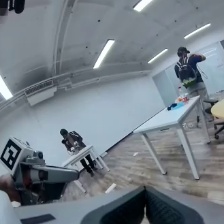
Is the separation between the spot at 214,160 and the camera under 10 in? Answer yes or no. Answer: no
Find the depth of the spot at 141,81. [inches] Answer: 227.0 in, roughly.
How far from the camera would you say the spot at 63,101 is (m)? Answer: Looks like 4.015 m.
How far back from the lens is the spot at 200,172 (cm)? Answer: The spot at 200,172 sits about 71.4 cm away.
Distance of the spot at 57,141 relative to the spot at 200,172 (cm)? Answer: Close to 401.4 cm.
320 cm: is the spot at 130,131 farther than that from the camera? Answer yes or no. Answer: yes
